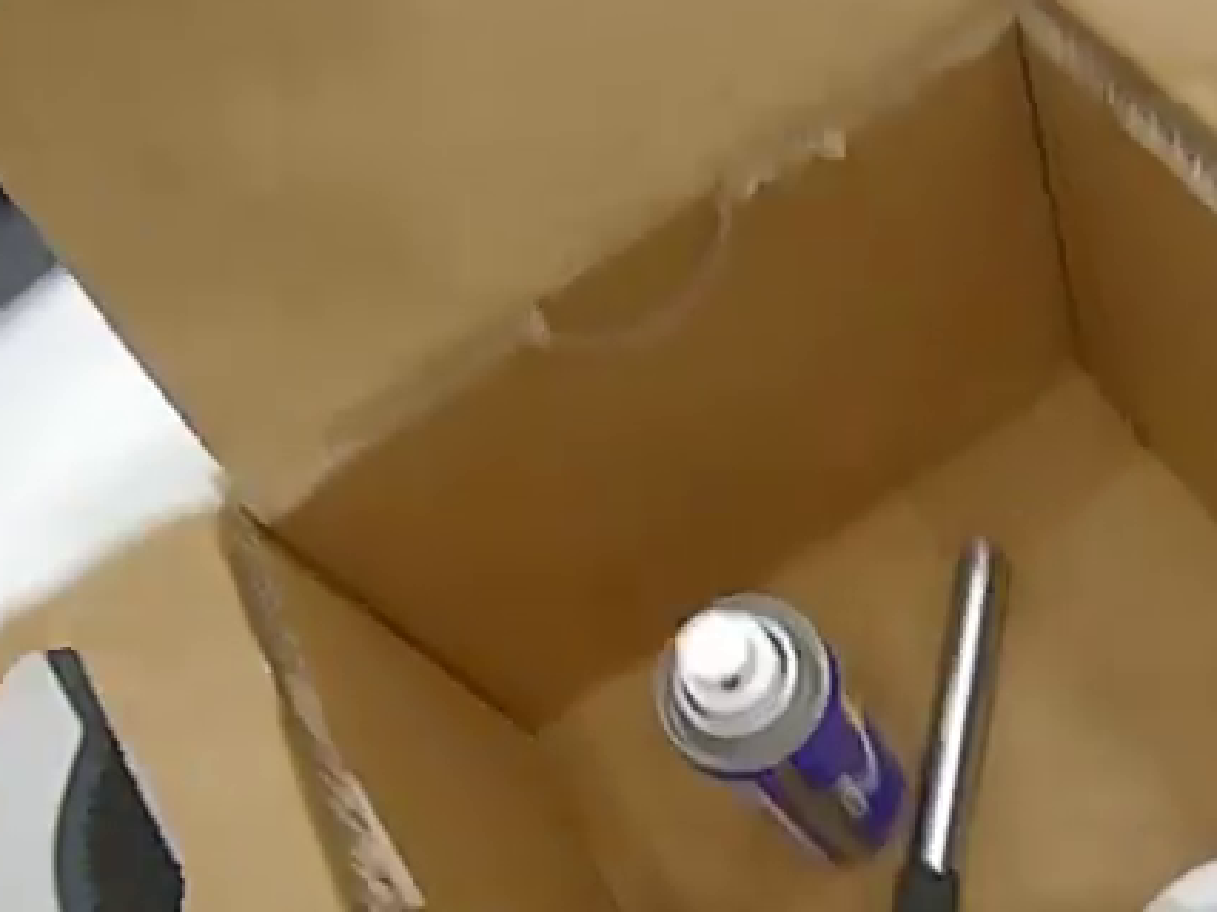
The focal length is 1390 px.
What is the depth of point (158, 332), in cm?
32.1
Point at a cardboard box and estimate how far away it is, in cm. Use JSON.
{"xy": [571, 141], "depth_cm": 32.5}
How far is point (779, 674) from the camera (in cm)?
32.2
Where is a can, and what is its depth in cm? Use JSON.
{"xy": [748, 685], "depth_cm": 32.1}
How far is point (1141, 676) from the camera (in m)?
0.405
